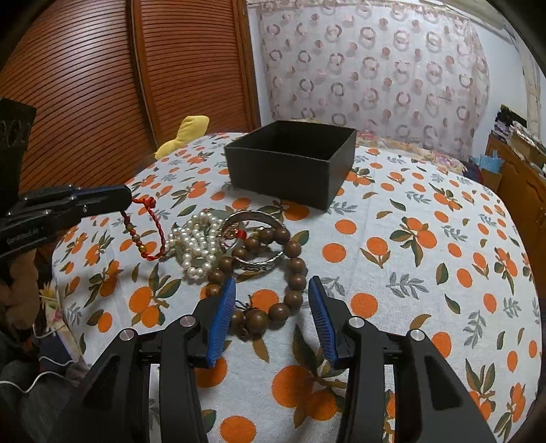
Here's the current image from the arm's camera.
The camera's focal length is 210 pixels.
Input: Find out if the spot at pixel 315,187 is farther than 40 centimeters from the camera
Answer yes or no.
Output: No
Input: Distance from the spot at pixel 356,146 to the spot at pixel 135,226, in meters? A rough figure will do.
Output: About 0.38 meters
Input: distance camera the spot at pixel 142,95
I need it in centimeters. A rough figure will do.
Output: About 62 centimeters
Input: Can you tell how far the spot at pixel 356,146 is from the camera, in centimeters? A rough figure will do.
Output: About 34 centimeters
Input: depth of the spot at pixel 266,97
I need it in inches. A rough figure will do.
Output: About 79 inches
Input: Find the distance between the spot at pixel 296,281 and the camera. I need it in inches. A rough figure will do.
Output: About 6 inches
